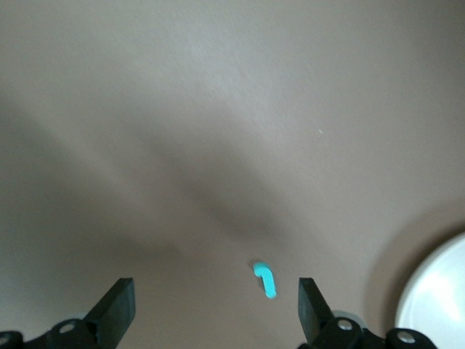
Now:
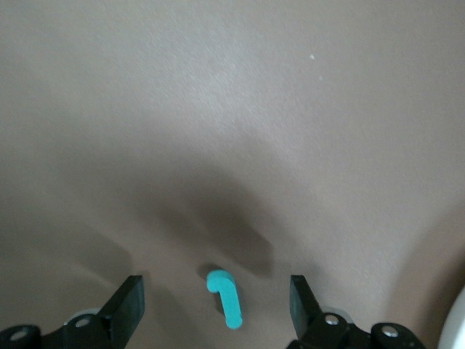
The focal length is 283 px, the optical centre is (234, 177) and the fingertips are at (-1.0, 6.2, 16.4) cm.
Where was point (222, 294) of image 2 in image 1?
[264, 278]
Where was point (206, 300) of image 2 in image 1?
[253, 281]
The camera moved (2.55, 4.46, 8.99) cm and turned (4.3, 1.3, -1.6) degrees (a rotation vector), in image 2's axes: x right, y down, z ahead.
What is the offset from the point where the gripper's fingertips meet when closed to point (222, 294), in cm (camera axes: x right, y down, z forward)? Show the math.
Same point in image 1: (264, 278)
Lens distortion: small
Without the rotation = (264, 278) rotated by (-4.3, -1.3, 1.6) degrees = (255, 303)
Shift in x = 255 - 222 = 33 px
Pixels from centre = 255 - 234 = 21 px
Depth = (focal length * move right - pixels from centre * move ahead) / shift = (283 * 2.55 - 21 * 8.99) / 33 = (721.65 - 188.79) / 33 = 532.86 / 33 = 16.1 cm
Right of the camera = (x - centre x) * depth / focal length = (222 - 234) * 16.1 / 283 = -0.7 cm
Down from the camera = (y - centre y) * depth / focal length = (294 - 177) * 16.1 / 283 = 6.7 cm
Offset = (right, down, depth) - fingertips = (-0.7, 6.7, 16.1) - (-1.0, 6.2, 16.4) = (0.3, 0.5, -0.3) cm
Would closing now pinch that exact spot? yes
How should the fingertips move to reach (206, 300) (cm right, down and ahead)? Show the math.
Same point in image 1: (253, 281)
Lens distortion: small
Without the rotation = (253, 281) rotated by (-4.3, -1.3, 1.6) degrees = (244, 306)
Shift in x = 244 - 206 = 38 px
Pixels from centre = 244 - 234 = 10 px
Depth = (focal length * move right - pixels from centre * move ahead) / shift = (283 * 2.55 - 10 * 8.99) / 38 = (721.65 - 89.9) / 38 = 631.75 / 38 = 16.6 cm
Right of the camera = (x - centre x) * depth / focal length = (206 - 234) * 16.6 / 283 = -1.6 cm
Down from the camera = (y - centre y) * depth / focal length = (300 - 177) * 16.6 / 283 = 7.2 cm
Offset = (right, down, depth) - fingertips = (-1.6, 7.2, 16.6) - (-1.0, 6.2, 16.4) = (-0.6, 1.0, 0.2) cm
Would closing now pinch that exact spot? maybe
